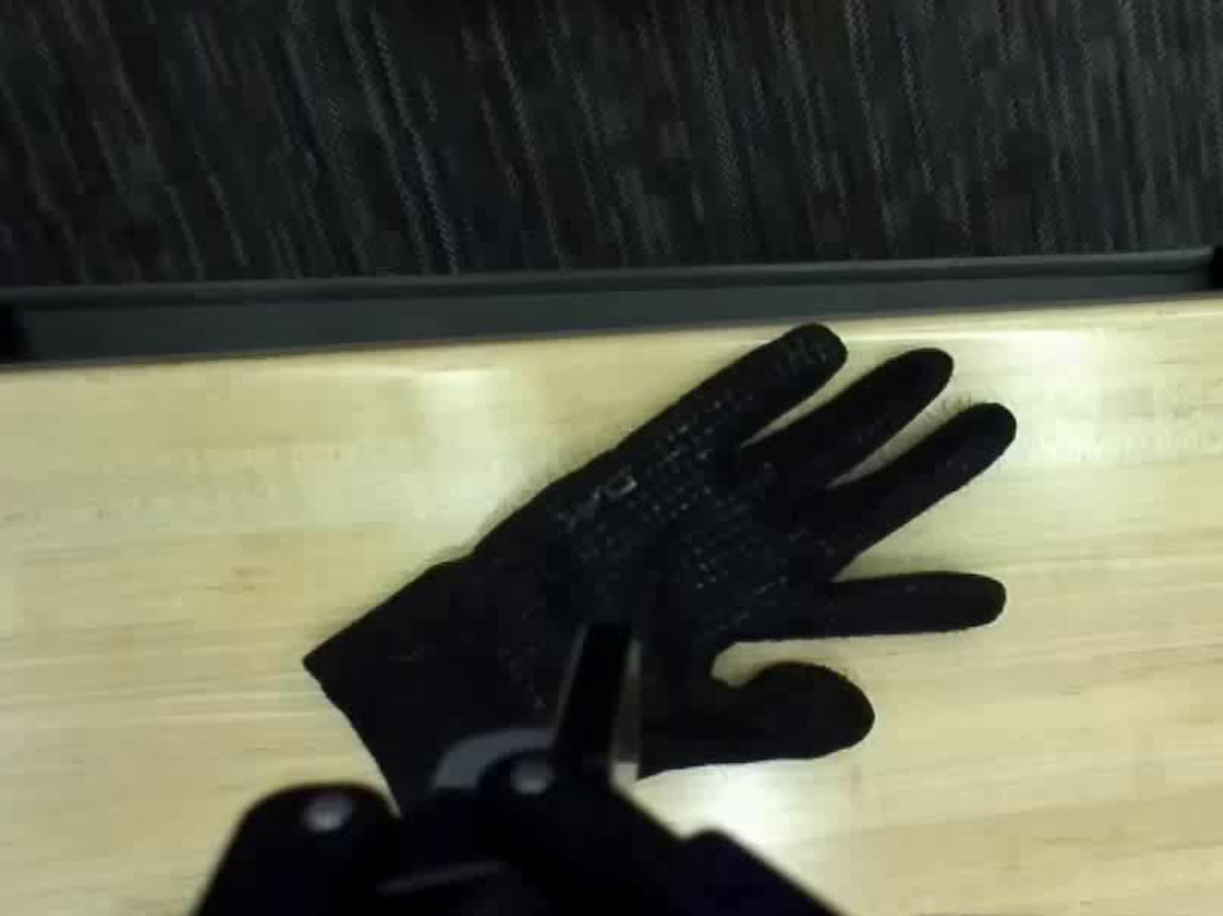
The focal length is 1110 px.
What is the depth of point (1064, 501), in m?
0.381
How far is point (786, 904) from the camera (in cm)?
8.9
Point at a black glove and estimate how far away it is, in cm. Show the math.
Pixel: (689, 540)
Edge pixels: (600, 455), (803, 755)
Size in pixels = √((803 - 600)² + (755 - 455)²) = 362 px
Actual size ≈ 12.0 cm
Depth = focal length · actual size / size in pixels = 1110 · 12.0 / 362 = 36.8 cm
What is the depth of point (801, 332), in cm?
35.0
